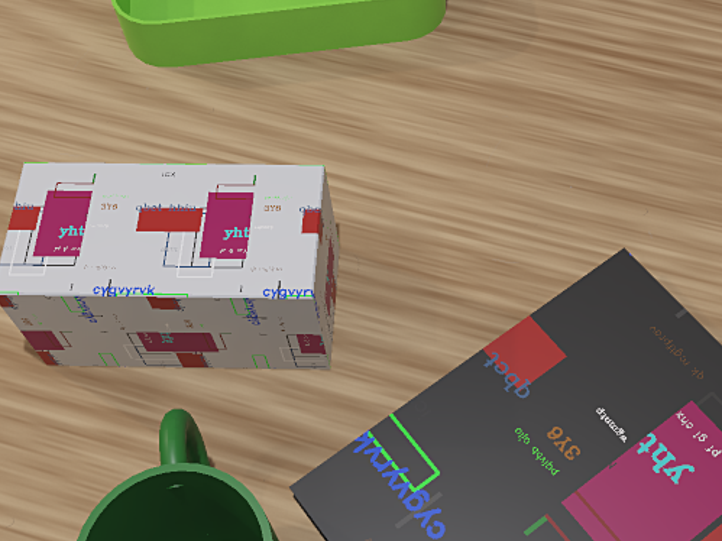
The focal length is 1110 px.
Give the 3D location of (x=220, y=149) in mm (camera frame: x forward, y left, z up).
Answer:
(587, 73, 63)

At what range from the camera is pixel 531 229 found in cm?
54.9

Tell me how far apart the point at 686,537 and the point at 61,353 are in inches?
11.38

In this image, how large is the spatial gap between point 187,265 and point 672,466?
0.223 m

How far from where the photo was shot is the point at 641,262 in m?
0.535

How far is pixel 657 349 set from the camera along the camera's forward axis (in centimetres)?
49.7

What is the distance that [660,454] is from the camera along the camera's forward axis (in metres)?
0.472

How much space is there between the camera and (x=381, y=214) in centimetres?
56.0

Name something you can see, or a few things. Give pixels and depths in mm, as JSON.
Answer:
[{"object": "box", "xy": [172, 265], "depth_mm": 471}]

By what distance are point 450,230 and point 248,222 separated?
118mm

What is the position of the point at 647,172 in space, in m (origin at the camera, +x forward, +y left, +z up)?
(0.560, -0.146, 0.050)

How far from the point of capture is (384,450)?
1.587 ft

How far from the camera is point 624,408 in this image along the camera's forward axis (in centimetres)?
48.4

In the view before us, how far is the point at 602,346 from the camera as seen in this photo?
0.500 meters
